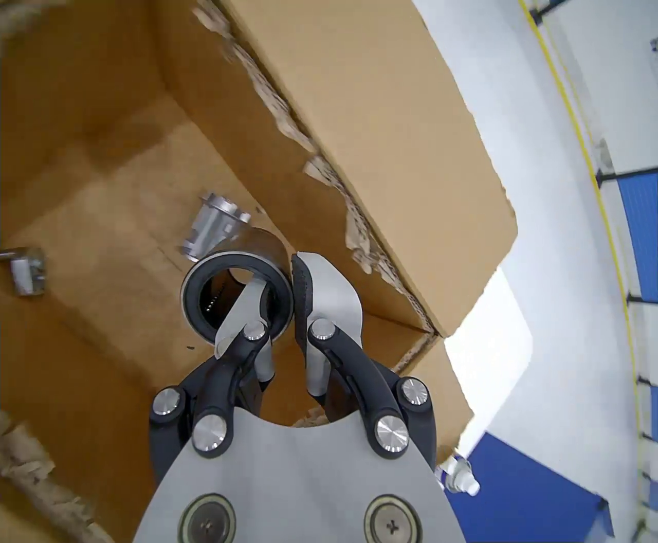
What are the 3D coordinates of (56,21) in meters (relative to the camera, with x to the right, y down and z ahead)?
(-0.136, -0.136, 0.119)

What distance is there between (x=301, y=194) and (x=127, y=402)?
0.744ft

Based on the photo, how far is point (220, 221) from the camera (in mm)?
225

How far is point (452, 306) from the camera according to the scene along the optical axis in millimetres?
178

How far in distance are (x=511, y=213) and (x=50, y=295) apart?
407 millimetres

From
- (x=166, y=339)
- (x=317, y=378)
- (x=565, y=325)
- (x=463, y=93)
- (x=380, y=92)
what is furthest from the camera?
(x=565, y=325)

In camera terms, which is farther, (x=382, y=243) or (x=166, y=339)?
(x=166, y=339)

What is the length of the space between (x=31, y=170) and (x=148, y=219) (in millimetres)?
95

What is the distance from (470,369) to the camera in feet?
1.404

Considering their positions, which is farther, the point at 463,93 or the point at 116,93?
the point at 463,93

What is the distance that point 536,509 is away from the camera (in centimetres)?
55.9

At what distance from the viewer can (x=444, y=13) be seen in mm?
1258

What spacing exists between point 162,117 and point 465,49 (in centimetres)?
186.4

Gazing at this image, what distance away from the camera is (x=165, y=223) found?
25.3 cm

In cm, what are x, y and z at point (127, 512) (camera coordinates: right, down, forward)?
(-10.5, 14.1, 14.1)

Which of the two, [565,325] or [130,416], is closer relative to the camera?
[130,416]

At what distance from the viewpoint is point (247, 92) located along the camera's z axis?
0.147 meters

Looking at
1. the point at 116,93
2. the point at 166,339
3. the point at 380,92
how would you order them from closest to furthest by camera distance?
the point at 380,92 < the point at 116,93 < the point at 166,339

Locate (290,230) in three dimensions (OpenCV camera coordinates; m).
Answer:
(-0.022, -0.041, 0.267)

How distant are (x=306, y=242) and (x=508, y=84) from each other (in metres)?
2.093

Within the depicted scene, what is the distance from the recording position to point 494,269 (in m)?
0.196

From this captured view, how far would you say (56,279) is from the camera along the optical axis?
22.3cm

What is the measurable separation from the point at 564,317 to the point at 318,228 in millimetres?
2477
